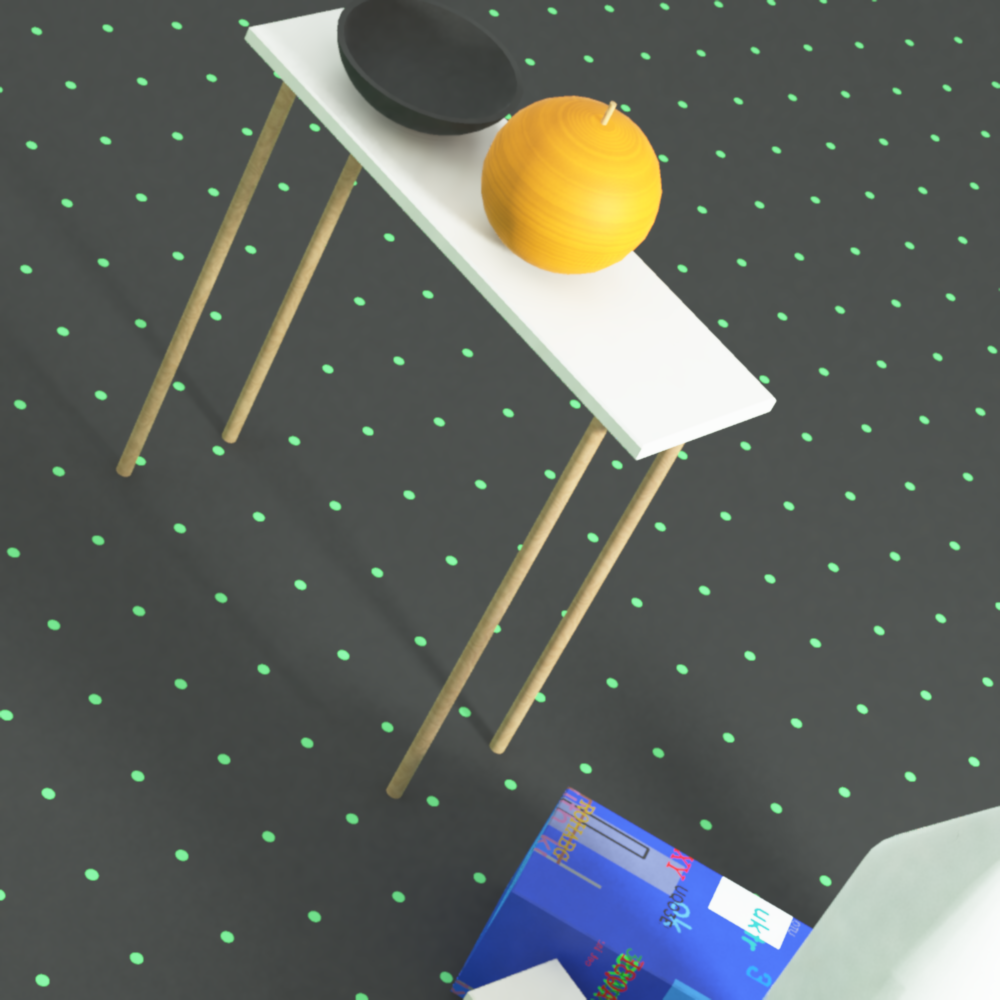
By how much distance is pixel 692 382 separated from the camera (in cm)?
131.8

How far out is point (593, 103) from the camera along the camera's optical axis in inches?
51.64

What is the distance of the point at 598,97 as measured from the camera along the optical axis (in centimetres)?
189.9

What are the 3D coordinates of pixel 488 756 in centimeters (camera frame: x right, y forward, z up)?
(-0.5, 148.7, -11.6)

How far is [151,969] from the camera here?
132.8cm

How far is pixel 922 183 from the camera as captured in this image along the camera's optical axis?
1967 millimetres

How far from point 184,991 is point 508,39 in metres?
0.754

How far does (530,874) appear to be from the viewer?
1346 millimetres

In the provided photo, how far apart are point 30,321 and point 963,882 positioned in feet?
2.035

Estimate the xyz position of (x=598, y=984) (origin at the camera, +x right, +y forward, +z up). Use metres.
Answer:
(0.040, 1.348, -0.199)

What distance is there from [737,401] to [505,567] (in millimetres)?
286

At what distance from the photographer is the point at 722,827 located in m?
1.513

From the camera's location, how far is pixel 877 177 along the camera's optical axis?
1.953 meters

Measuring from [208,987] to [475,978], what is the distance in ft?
0.375

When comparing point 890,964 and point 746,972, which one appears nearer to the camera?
point 890,964

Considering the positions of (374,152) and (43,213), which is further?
(43,213)

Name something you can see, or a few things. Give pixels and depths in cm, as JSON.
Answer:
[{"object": "bowl", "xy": [427, 65], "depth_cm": 139.6}]

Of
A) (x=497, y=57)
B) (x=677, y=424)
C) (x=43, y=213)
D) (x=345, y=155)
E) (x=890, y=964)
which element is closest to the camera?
(x=890, y=964)
